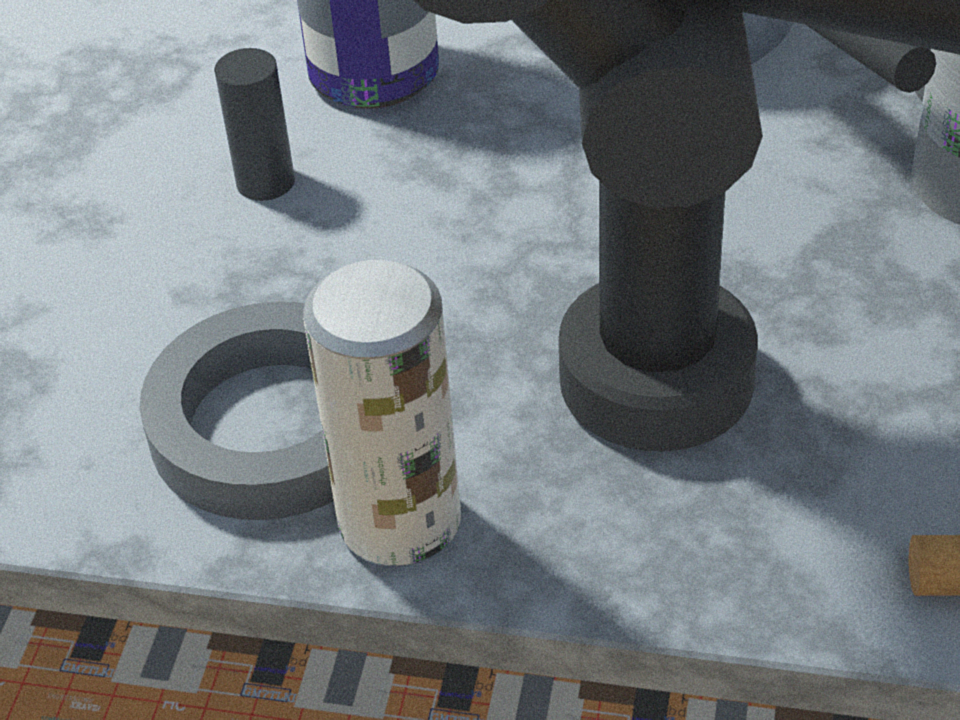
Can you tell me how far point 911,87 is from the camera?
0.79 m

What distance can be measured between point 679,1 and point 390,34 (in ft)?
0.97

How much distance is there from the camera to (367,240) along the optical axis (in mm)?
899

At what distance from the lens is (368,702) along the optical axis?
4.807 feet

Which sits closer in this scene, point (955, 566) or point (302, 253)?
point (955, 566)

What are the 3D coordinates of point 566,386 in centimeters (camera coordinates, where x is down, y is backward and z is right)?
(1.2, -79.8, 3.9)

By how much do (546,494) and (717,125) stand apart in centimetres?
19.4

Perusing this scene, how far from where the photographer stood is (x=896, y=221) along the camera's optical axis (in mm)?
890

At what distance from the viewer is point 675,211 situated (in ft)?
2.33

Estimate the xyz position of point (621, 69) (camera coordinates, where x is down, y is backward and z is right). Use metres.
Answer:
(-0.107, -0.657, 0.052)

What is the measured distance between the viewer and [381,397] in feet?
2.21

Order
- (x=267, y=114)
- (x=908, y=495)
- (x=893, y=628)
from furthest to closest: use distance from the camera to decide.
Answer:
(x=267, y=114) > (x=908, y=495) > (x=893, y=628)

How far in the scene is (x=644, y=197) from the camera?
691 mm

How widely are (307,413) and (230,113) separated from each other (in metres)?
0.17

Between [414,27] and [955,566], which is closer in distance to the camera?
[955,566]

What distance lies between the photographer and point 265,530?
2.527 feet

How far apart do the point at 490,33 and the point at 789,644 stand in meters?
0.44
